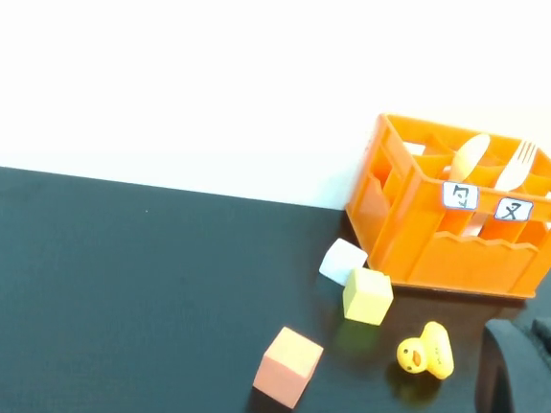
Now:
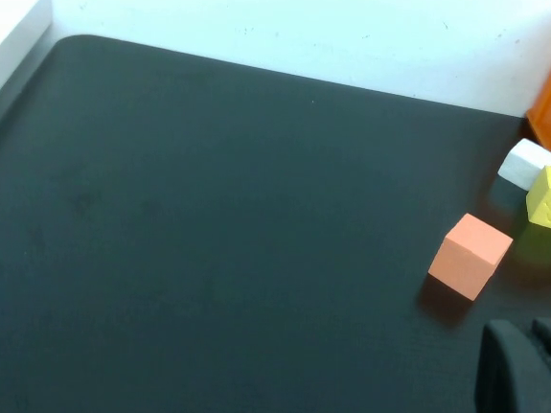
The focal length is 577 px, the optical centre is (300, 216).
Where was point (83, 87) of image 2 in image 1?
out of view
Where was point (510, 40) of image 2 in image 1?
[324, 148]
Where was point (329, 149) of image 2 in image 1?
[162, 262]
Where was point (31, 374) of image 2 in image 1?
out of view
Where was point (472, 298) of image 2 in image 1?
[292, 406]
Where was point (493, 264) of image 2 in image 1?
[305, 377]
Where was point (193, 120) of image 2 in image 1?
[20, 244]
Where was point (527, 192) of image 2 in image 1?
[343, 287]
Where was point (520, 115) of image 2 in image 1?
[340, 208]
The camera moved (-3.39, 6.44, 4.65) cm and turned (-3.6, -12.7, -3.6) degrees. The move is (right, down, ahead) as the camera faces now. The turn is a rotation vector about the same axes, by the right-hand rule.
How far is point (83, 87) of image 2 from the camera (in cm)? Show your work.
Same point in image 1: out of view, so can't triangulate
Estimated depth ≈ 51.9 cm
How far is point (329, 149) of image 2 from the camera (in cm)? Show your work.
Same point in image 1: (162, 262)
Lens distortion: small
With the camera's turn undone = (162, 262) rotated by (3.6, 12.7, 3.6) degrees = (291, 220)
Parallax in y = 220 - 149 = 71 px
Pixels from centre = 220 - 216 = 4 px
Depth = (focal length · move down - pixels from centre · move ahead) / parallax = (577 · 6.44 - 4 · 4.65) / 71 = (3715.88 - 18.6) / 71 = 3697.28 / 71 = 52.1 cm
